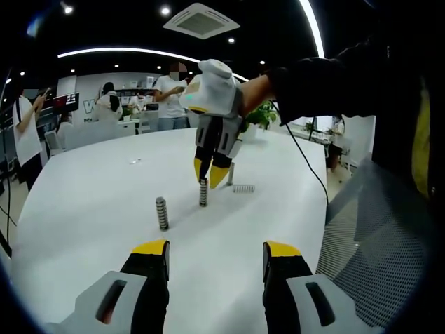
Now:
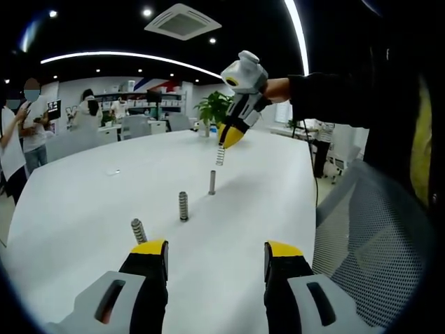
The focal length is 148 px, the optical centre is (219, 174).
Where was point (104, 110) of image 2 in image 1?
[123, 104]
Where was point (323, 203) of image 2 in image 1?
[333, 202]
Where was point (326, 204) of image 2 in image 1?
[335, 203]
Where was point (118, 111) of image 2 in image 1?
[137, 106]
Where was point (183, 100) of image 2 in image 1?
hidden
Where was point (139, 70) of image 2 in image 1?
[158, 67]
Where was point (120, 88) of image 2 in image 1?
[139, 83]
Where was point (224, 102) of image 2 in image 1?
hidden
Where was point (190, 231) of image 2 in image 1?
[206, 217]
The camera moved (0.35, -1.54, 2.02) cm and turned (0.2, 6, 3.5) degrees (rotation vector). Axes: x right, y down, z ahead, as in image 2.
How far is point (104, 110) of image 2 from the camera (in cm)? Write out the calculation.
Same point in image 1: (123, 104)
Lens distortion: too large to triangulate
Estimated depth ≈ 380.9 cm
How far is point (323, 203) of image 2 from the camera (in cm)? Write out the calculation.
Same point in image 1: (333, 202)
Lens distortion: too large to triangulate
Estimated depth ≈ 30.0 cm
